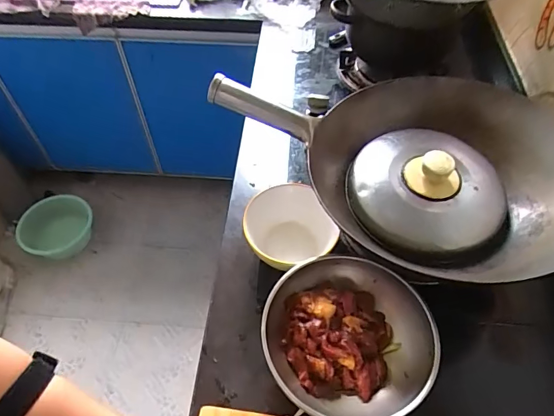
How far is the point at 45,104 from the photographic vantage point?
4.511 feet

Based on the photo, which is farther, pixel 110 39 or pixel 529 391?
pixel 110 39

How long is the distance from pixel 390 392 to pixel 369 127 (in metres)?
0.368

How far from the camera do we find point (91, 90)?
1303 mm

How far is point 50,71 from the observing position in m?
1.251

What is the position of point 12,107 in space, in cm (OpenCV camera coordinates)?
(-91.2, -34.8, 138.5)

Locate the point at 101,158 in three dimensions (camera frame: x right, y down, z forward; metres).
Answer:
(-0.674, -0.190, 1.548)

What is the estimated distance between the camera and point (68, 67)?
1221 millimetres

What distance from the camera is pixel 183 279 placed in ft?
4.940

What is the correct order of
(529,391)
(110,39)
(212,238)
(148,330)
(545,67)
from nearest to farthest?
(529,391) → (545,67) → (110,39) → (148,330) → (212,238)

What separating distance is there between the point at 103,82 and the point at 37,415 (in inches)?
45.90

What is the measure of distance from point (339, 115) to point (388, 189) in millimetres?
133

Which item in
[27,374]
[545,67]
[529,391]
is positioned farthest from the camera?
[545,67]

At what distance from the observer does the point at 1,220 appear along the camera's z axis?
5.254ft

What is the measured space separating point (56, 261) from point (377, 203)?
1401mm

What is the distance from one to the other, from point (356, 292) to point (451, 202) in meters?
0.180

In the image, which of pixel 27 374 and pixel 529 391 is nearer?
pixel 27 374

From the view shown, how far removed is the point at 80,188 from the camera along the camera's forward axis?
1673 mm

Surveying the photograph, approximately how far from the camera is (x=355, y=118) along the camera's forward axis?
60.8 cm

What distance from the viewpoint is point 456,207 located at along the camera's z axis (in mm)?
560

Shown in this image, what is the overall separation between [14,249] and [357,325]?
1618 mm

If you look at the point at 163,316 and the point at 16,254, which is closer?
the point at 163,316

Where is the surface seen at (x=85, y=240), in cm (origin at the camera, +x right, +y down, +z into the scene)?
(-72.9, 12.5, 153.4)
